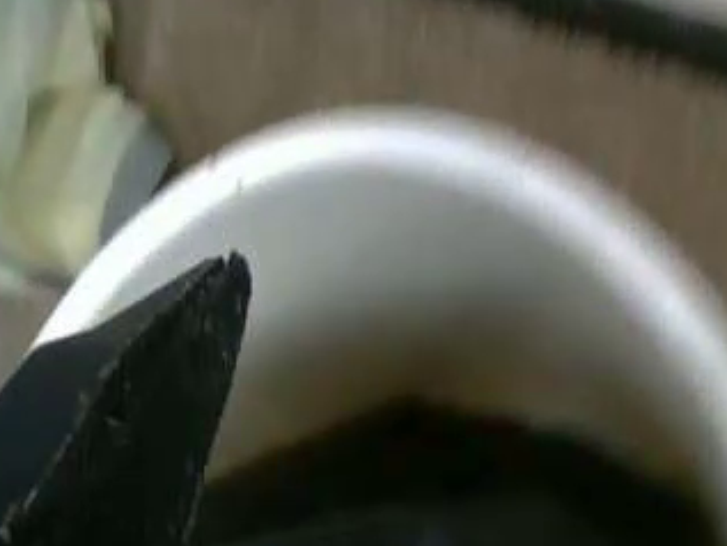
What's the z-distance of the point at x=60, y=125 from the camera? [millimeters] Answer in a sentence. The distance between the lens and the point at x=60, y=125 is 559 millimetres.
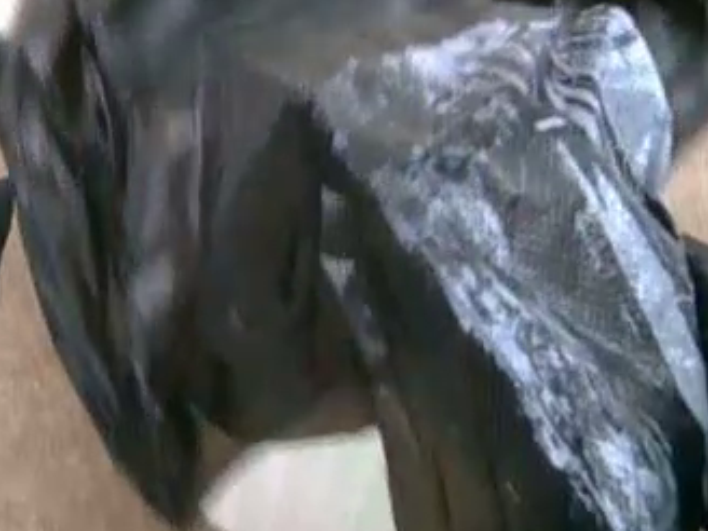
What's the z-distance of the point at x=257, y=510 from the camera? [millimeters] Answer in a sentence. The distance between the lens and the point at x=257, y=510 is 382 millimetres.
